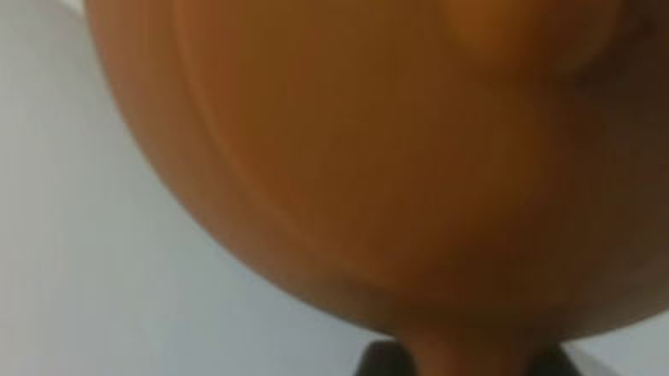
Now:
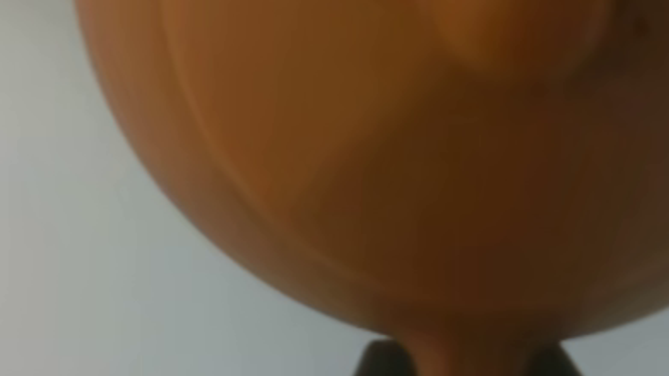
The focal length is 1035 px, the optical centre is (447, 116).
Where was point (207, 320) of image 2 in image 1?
[53, 337]
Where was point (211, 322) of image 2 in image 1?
[56, 339]
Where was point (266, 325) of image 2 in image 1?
[113, 356]
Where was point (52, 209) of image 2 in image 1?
out of view
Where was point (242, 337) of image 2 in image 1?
[84, 363]
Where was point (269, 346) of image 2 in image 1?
out of view
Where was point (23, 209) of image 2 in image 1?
out of view
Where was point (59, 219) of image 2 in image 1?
out of view
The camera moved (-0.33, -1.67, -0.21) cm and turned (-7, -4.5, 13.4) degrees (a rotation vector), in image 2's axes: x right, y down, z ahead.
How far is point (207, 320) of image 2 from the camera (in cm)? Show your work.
In image 1: (53, 337)
Lens distortion: small
With the camera's turn undone = (53, 337) rotated by (7, 4.5, -13.4) degrees = (195, 276)
Disparity in y = 276 - 320 = -44 px
Pixels from centre = 276 - 116 = 160 px
Depth = (focal length * move down - pixels from centre * move ahead) / disparity = (1035 * (-1.67) - 160 * (-0.21)) / (-44) = (-1728.45 - (-33.6)) / (-44) = -1694.85 / (-44) = 38.5 cm
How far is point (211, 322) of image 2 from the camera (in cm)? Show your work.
In image 1: (56, 339)
Lens distortion: small
With the camera's turn undone = (56, 339) rotated by (7, 4.5, -13.4) degrees = (198, 278)
Disparity in y = 278 - 322 = -44 px
Pixels from centre = 278 - 116 = 162 px
Depth = (focal length * move down - pixels from centre * move ahead) / disparity = (1035 * (-1.67) - 162 * (-0.21)) / (-44) = (-1728.45 - (-34.02)) / (-44) = -1694.43 / (-44) = 38.5 cm
